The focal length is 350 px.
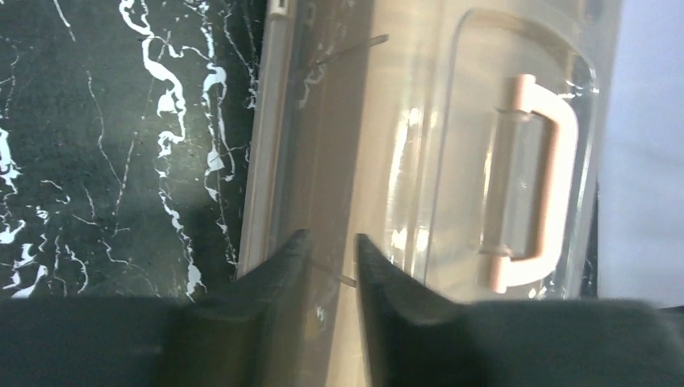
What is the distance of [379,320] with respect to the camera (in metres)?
0.07

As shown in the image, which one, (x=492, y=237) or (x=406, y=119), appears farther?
(x=492, y=237)

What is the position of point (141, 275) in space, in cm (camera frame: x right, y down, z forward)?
(-16.7, 6.8, 29.8)

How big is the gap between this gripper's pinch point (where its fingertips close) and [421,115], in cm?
6.8

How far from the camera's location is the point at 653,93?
1.986ft

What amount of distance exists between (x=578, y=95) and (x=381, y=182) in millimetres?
161

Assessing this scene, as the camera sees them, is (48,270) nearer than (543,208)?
No

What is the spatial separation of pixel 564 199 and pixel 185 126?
0.969ft

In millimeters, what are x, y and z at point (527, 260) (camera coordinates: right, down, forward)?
(114, 38, 205)

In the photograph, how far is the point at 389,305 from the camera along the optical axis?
0.236 ft

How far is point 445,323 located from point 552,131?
214 millimetres

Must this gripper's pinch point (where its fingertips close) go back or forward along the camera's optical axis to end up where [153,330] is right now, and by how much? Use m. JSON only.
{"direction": "back", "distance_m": 0.118}

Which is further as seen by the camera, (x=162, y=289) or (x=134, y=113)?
(x=162, y=289)

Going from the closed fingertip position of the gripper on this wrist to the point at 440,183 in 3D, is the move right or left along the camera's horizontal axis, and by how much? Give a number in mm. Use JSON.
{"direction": "right", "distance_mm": 53}

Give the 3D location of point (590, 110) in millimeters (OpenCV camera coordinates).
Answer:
(166, -56, 224)

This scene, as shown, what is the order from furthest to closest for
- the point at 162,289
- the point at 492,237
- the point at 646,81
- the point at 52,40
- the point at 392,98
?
the point at 646,81, the point at 162,289, the point at 52,40, the point at 492,237, the point at 392,98

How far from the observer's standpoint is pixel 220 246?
0.33 meters

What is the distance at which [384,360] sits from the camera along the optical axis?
0.217 ft

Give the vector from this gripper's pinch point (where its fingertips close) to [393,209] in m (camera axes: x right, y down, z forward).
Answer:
(0.027, -0.012, 0.003)

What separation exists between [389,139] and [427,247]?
0.06 metres

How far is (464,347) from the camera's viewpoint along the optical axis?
0.115 feet

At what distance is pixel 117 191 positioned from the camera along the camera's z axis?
283mm

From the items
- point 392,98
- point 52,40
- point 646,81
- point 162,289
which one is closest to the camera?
point 392,98

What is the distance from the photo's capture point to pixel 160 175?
29.8 centimetres

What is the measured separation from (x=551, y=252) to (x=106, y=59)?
351mm

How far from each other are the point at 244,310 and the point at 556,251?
22.0cm

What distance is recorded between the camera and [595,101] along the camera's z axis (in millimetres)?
225
